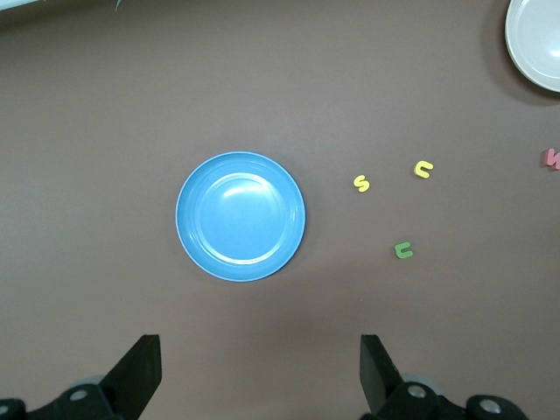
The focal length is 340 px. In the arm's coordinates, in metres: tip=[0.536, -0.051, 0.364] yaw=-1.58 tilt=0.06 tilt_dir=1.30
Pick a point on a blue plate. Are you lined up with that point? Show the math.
Blue plate: at (240, 216)
Where the gripper would land: (290, 237)
Gap right in the picture ≈ -0.079 m
Gap up in the picture ≈ 0.032 m
Picture right, in the arm's axes = (cos(yaw), sin(yaw)) = (cos(-1.58), sin(-1.58)) = (-0.009, -1.000)
Picture up, in the arm's axes = (-sin(yaw), cos(yaw)) = (1.000, -0.009)
Move = gap right × picture right + gap up × picture up = -0.079 × (-0.009, -1.000) + 0.032 × (1.000, -0.009) = (0.033, 0.079) m
New position = tip + move = (0.536, -0.051) + (0.033, 0.079) = (0.569, 0.028) m
Distance to move = √(0.033² + 0.079²) = 0.086 m
Lined up (within 0.02 m)? 0.086 ≥ 0.02, so no
